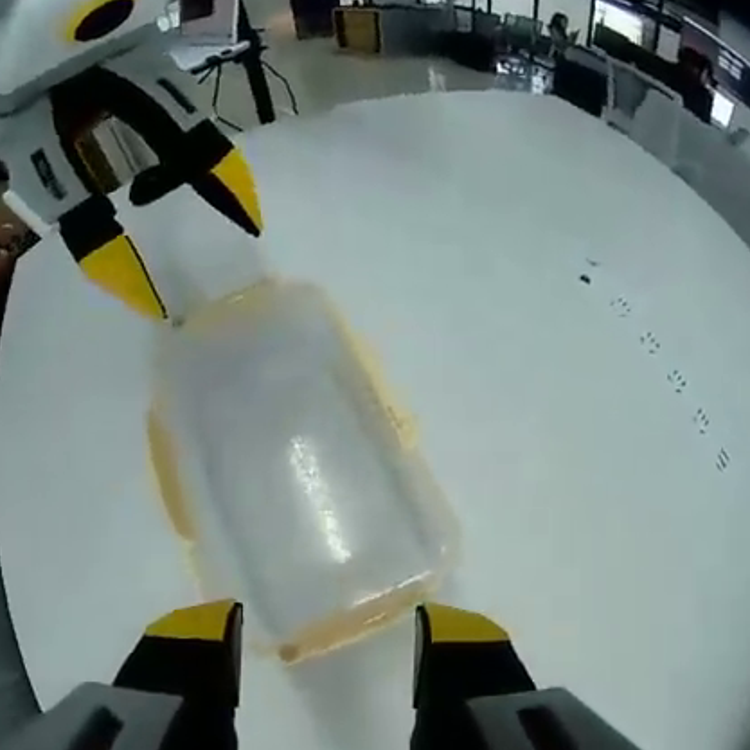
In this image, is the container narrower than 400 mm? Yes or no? Yes.
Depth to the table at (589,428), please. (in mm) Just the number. 220
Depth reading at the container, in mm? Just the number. 235
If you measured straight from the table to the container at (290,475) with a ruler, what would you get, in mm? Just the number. 211
